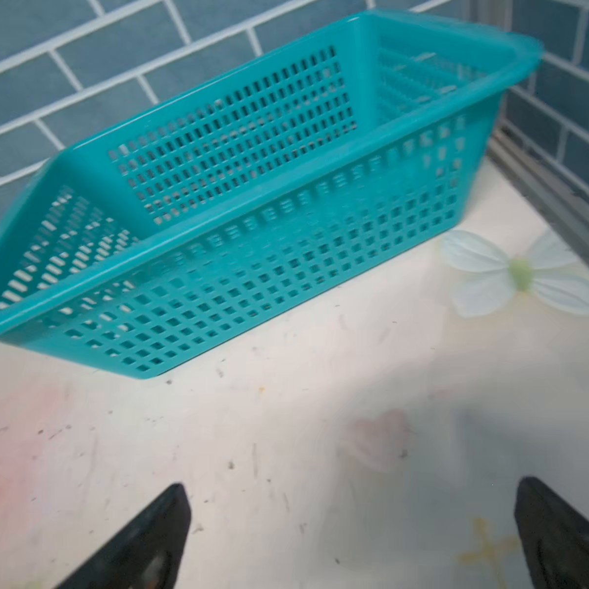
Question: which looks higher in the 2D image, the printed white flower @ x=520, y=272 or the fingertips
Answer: The printed white flower @ x=520, y=272.

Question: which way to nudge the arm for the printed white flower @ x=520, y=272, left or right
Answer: Right.

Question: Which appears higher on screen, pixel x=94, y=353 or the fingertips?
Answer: Pixel x=94, y=353.

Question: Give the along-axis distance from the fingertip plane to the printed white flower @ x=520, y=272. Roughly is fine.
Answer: 15 centimetres.

